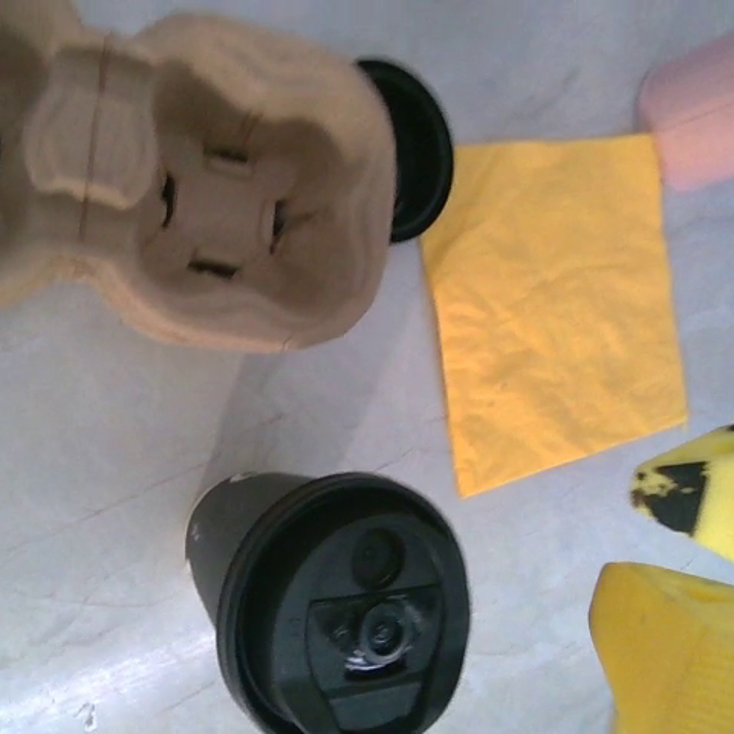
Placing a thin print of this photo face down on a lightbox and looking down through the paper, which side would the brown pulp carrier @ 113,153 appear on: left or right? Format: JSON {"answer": "right"}
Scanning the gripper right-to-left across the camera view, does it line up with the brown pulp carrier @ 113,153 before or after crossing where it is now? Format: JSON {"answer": "after"}
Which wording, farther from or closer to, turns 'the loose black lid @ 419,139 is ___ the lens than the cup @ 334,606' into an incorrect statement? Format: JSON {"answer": "closer to"}
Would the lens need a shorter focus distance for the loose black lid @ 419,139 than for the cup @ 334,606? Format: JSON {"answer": "no"}
